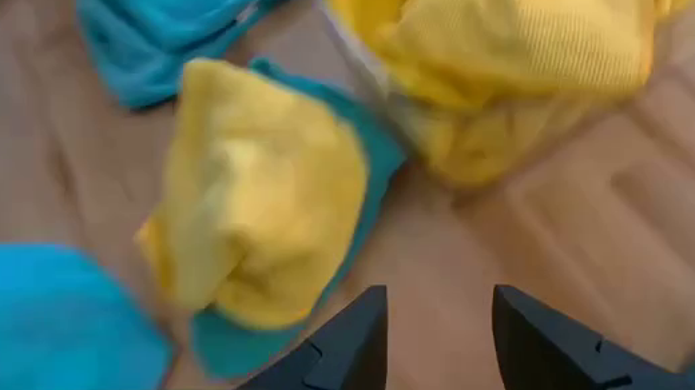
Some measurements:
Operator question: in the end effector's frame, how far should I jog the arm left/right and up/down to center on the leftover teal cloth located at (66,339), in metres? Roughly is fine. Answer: 0.22 m left, then 0.10 m down
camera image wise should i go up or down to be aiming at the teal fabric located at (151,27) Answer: up
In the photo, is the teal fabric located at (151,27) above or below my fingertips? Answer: above
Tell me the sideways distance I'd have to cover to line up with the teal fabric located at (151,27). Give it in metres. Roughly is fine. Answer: 0.22 m left
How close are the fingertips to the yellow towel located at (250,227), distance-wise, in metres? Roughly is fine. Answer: 0.13 m
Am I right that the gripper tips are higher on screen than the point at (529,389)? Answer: yes
